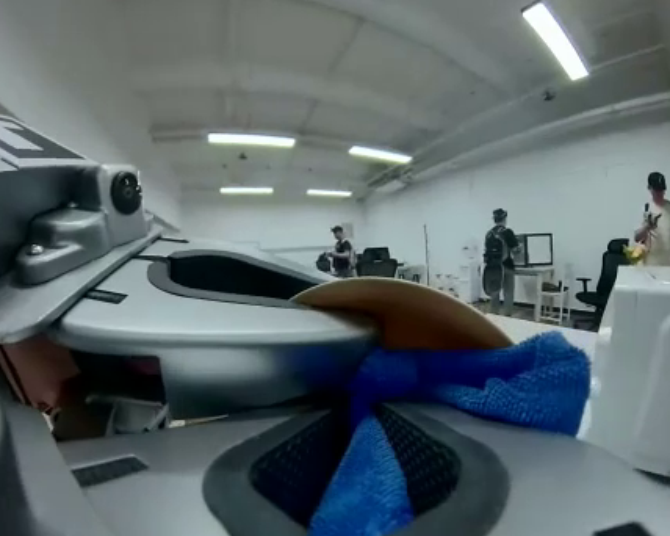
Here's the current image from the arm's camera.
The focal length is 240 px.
From the camera, how far is the surface at x=337, y=93?
a: 1.21 m
b: 1.90 m
c: 4.71 m
d: 2.99 m
-> d
From the camera, how far is the surface at x=407, y=88?
a: 1.37 m
b: 2.84 m
-> b
From the camera, how far is the surface at x=572, y=320?
a: 1.93 m
b: 0.97 m
-> a
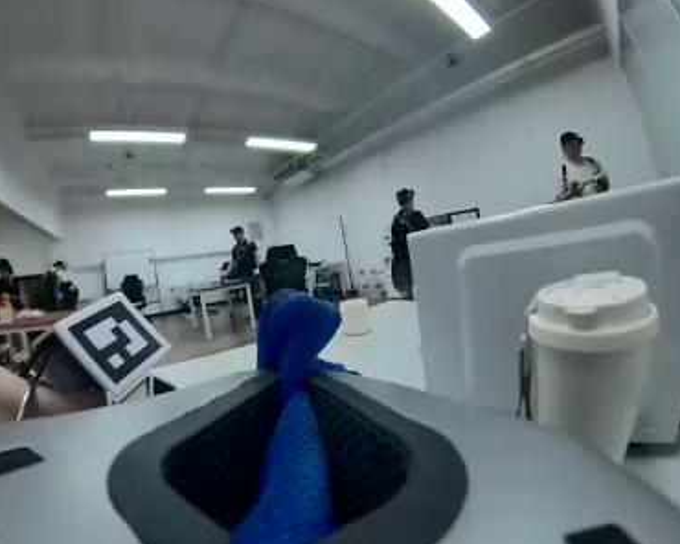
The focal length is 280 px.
From the camera, how far is the surface at x=383, y=67?
a: 6.29 m
b: 1.73 m
c: 0.91 m
d: 3.30 m
-> d
From the camera, how far is the surface at x=486, y=114?
a: 3.10 m
b: 2.13 m
-> a
From the camera, how far is the surface at x=399, y=13?
a: 1.20 m
b: 2.35 m
c: 0.61 m
d: 0.31 m
-> b
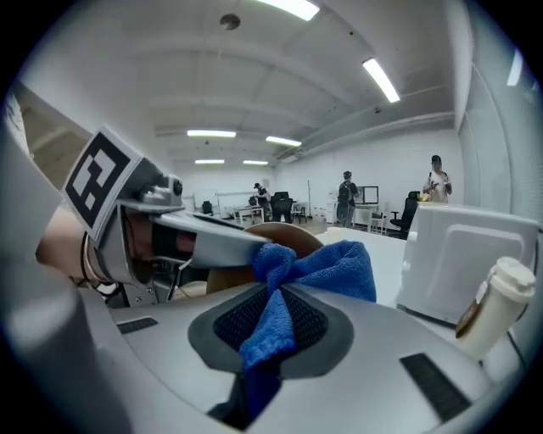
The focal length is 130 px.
From the camera, how far is the surface at x=272, y=128?
a: 3.62 m
b: 2.10 m
-> a
From the camera, how far is the surface at x=166, y=156?
a: 3.63 m
b: 1.81 m
-> a
From the camera, how far is the surface at x=310, y=223?
a: 2.57 m
b: 4.17 m
-> b
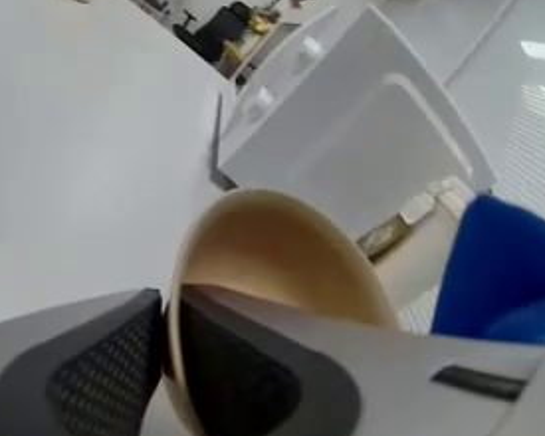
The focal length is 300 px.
From the camera, how far is the bowl at x=290, y=244?
a: 0.11 m
b: 0.15 m
-> b
From the camera, how far is the surface at x=411, y=254?
a: 0.30 m
b: 0.17 m
-> a
From the camera, how far is the surface at x=50, y=108?
a: 0.09 m
b: 0.19 m
c: 0.77 m
d: 0.38 m
-> b
